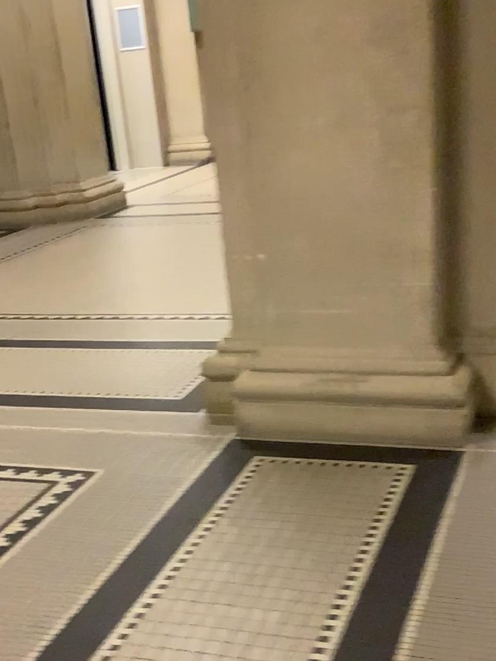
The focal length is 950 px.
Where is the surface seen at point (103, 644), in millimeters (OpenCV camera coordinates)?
(-302, 653, 1928)

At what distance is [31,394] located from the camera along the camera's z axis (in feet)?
11.7

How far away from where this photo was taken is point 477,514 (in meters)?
2.33

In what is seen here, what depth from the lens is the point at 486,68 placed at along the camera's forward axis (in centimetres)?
264

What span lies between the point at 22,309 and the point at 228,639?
3.24 meters

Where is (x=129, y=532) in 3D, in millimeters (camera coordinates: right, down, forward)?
(-306, 522, 2415)

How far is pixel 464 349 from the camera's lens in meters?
2.90

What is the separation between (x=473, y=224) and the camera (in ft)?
9.10

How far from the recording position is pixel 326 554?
7.23ft

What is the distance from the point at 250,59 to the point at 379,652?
168 centimetres

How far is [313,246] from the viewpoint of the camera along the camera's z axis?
9.24 feet

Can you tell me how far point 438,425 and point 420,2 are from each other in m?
1.15

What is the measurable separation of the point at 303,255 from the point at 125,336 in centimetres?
156

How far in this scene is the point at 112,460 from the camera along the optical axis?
9.42ft

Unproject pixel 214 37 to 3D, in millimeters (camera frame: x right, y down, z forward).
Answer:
(-97, -846, 2835)

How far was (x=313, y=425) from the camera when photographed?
2.84m
